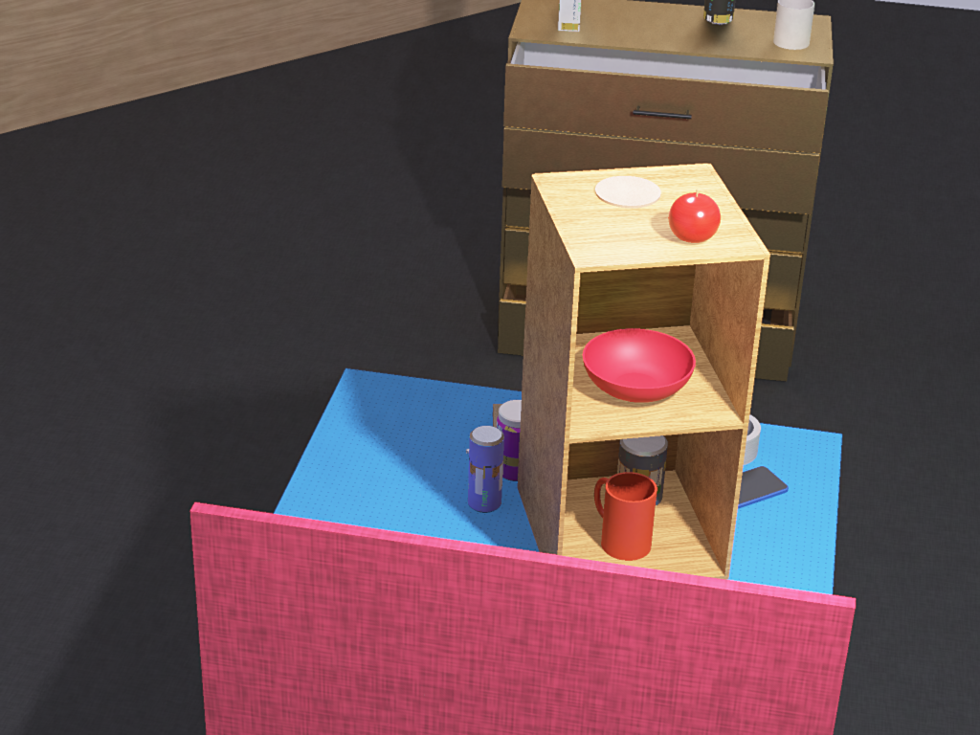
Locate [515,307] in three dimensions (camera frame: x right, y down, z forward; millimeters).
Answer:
(65, -154, 4704)

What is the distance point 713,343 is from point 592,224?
31.7 cm

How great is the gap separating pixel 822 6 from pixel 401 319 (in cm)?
283.5

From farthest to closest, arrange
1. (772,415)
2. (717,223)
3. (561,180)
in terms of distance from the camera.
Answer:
(772,415) → (561,180) → (717,223)

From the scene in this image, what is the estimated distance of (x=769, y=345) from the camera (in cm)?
466.1

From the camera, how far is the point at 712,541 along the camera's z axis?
9.123 feet

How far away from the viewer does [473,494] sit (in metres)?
2.843

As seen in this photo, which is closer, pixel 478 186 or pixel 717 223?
pixel 717 223

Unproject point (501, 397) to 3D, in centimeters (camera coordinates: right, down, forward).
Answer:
(1.9, 5.2, 313.7)

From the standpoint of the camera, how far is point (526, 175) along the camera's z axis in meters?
4.452

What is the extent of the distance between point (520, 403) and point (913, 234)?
9.298 ft

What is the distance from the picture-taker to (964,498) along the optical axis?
4.317 metres

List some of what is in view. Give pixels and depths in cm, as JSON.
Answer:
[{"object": "bowl", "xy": [638, 364], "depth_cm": 269.7}, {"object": "can", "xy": [485, 469], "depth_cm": 280.9}]

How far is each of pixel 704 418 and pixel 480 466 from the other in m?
0.391

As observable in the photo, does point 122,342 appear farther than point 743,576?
Yes

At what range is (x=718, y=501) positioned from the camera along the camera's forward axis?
273.6cm

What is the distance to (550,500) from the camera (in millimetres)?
2665

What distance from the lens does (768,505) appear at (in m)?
2.896
